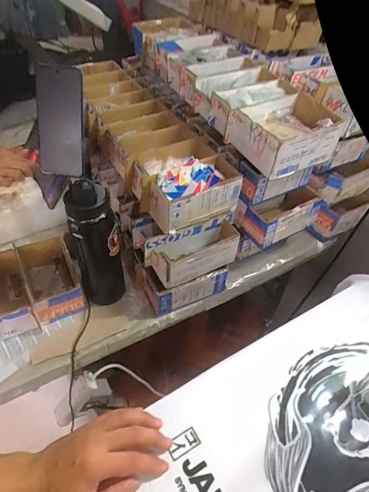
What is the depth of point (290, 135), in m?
0.597
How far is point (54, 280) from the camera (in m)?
0.648
